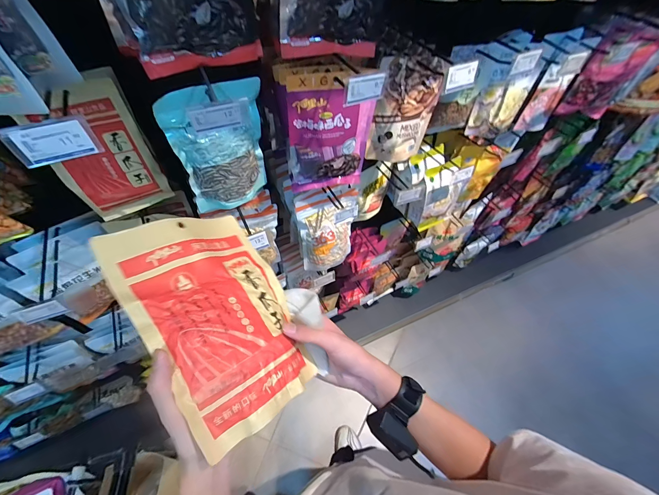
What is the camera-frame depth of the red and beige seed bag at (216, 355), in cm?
35.6
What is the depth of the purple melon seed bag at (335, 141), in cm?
61.5
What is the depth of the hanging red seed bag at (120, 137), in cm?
52.4
